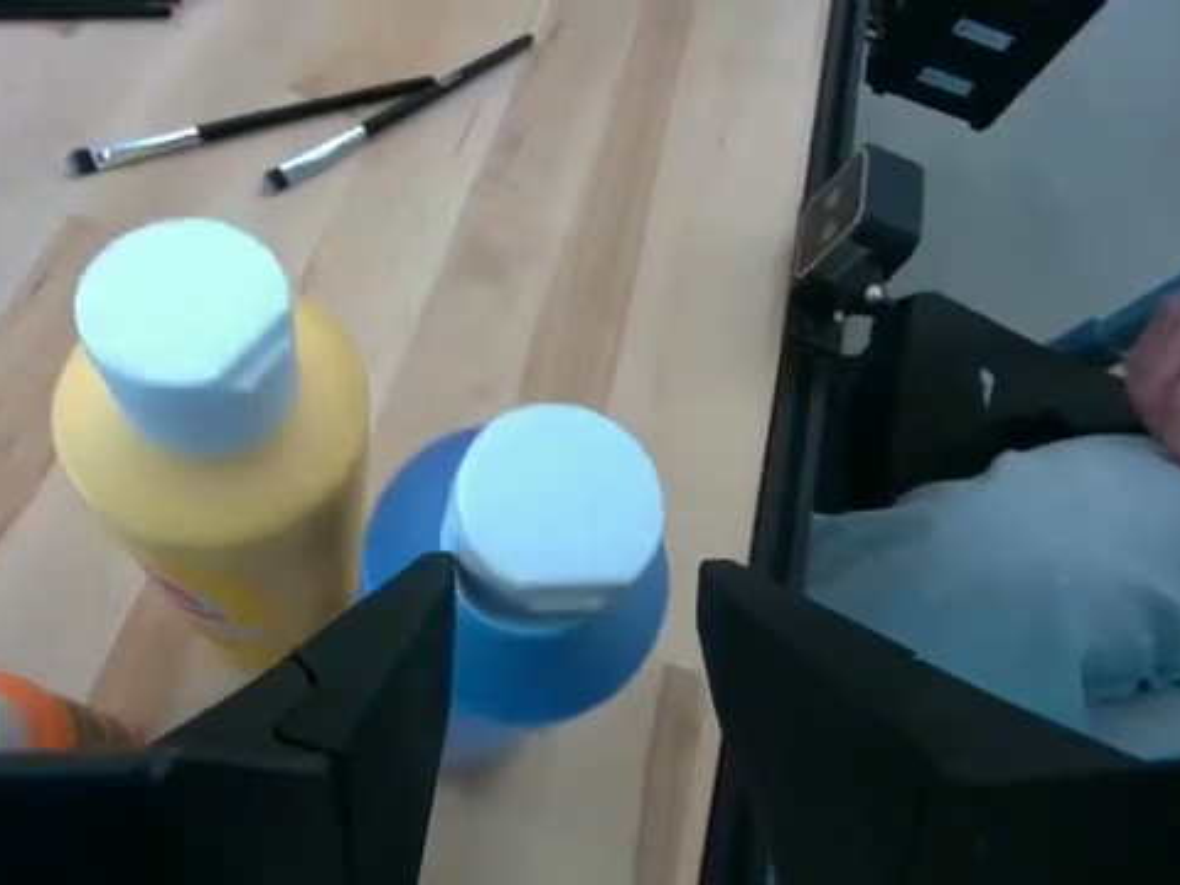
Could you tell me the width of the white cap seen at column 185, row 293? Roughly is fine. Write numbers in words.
Twenty-six millimetres
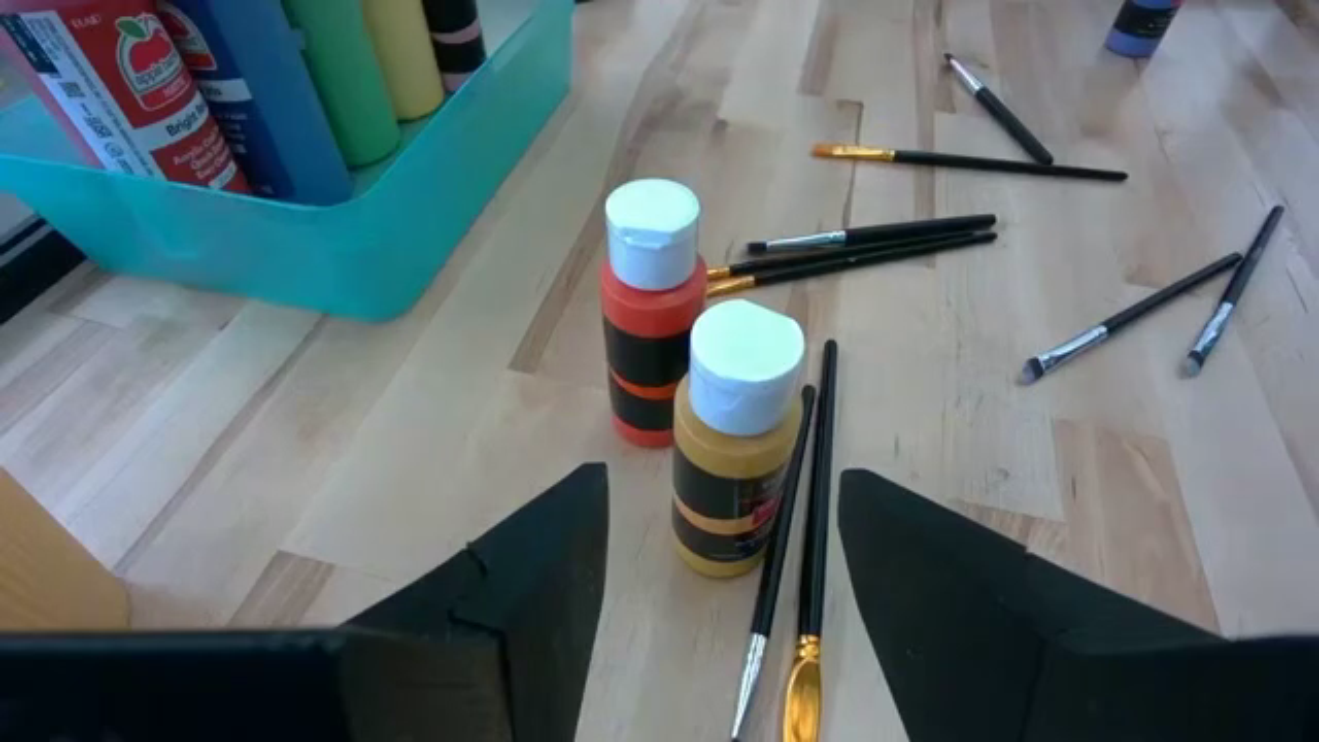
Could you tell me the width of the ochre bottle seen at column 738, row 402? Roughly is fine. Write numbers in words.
Thirty-two millimetres
